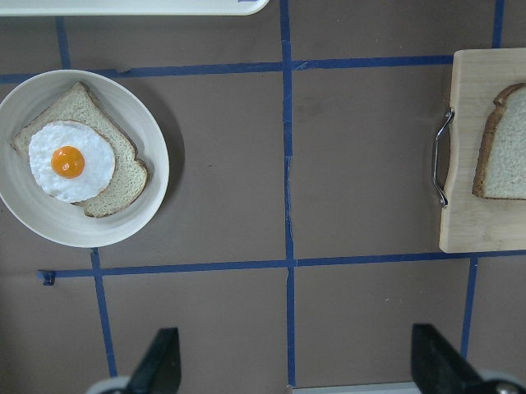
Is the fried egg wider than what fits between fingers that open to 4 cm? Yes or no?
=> Yes.
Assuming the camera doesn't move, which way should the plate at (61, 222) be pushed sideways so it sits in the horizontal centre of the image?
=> Right.
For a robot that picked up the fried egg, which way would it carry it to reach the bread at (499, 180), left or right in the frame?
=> Right.
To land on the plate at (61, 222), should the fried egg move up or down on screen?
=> Down.
